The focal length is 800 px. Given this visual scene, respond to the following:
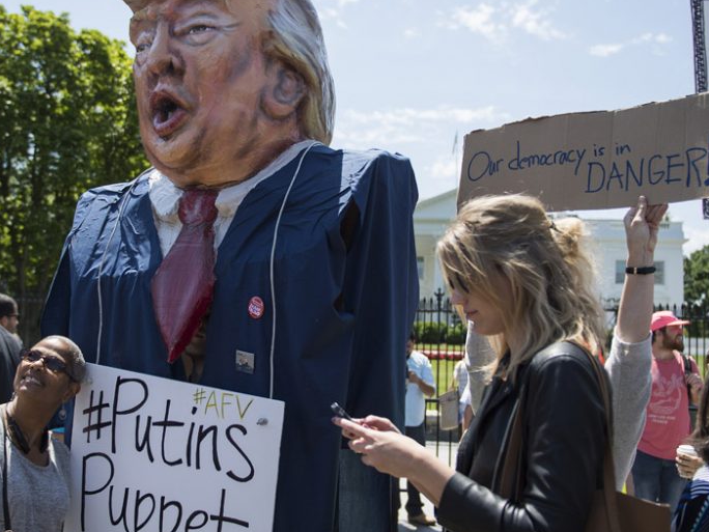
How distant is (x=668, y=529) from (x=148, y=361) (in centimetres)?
173

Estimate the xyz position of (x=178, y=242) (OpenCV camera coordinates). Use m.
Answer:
(-0.63, -0.09, 2.81)

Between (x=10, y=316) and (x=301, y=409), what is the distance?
164 inches

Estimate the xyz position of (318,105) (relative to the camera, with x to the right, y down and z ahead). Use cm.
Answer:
(-14, -61, 304)

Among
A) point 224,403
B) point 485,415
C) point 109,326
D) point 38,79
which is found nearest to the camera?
point 485,415

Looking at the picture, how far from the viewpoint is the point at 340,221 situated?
253 cm

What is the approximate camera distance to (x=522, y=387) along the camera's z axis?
5.39 ft

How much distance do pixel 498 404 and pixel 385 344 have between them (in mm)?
865

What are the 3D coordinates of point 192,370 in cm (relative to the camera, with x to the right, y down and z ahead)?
(-56, 36, 273)

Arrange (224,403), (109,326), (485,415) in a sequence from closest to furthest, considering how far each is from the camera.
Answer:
(485,415)
(224,403)
(109,326)

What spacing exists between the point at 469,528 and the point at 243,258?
1316mm

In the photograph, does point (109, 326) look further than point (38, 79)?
No

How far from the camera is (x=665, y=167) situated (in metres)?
2.57

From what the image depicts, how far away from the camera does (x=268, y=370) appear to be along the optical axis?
2478 mm

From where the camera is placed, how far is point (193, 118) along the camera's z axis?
9.30 feet

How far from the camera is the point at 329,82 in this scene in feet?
10.3

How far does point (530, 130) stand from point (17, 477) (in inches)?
82.5

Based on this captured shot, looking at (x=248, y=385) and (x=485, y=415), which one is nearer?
(x=485, y=415)

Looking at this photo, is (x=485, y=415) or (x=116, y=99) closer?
(x=485, y=415)

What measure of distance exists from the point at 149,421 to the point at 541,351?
1.45 m

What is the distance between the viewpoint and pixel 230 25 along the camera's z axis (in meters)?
2.84

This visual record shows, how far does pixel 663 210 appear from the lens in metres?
2.39

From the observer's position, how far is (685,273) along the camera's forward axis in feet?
231
